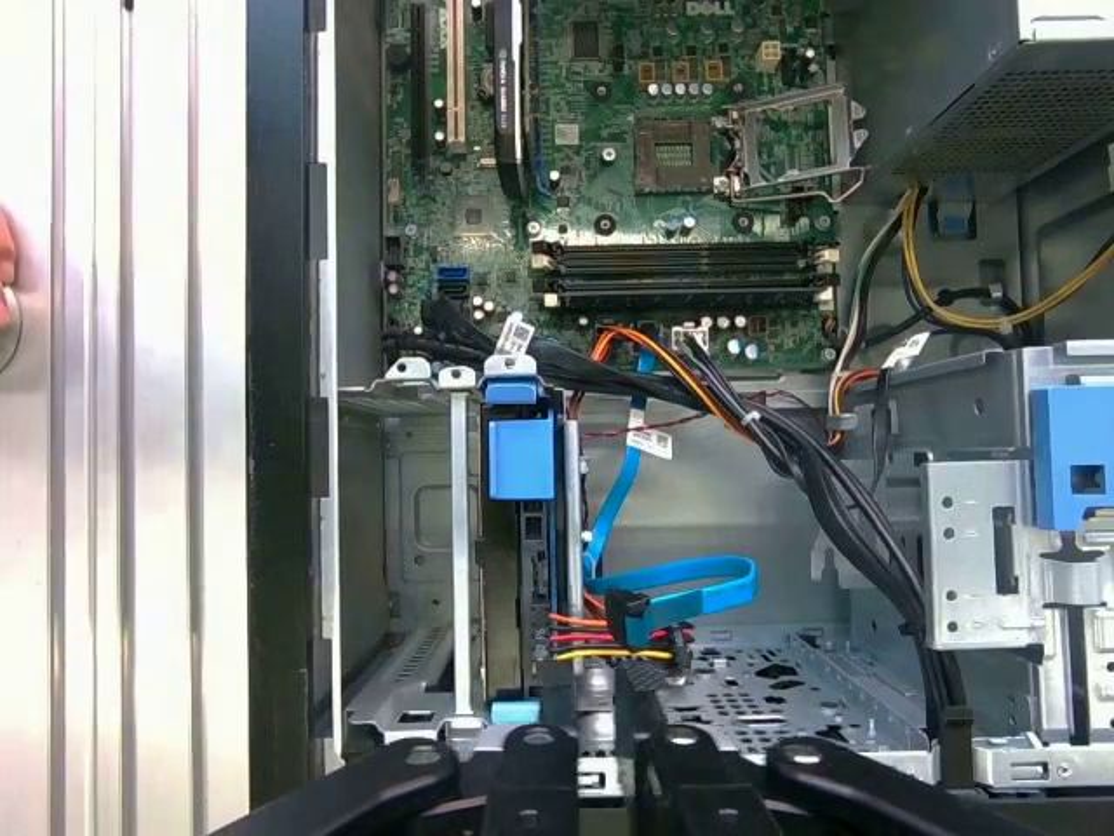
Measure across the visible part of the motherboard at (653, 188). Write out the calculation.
True size ≈ 24.5 cm
Edges: (387, 188), (853, 188)
Size in the image = 853 - 387 = 466 px
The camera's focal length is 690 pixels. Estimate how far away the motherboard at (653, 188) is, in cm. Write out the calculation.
Distance from the camera = focal length × true size / size in the image = 690 × 24.5 / 466 = 36.3 cm
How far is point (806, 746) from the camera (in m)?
0.107
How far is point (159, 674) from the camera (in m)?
0.384
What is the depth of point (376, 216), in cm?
36.7
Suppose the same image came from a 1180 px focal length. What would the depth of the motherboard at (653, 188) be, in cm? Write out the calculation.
Distance from the camera = focal length × true size / size in the image = 1180 × 24.5 / 466 = 62.0 cm
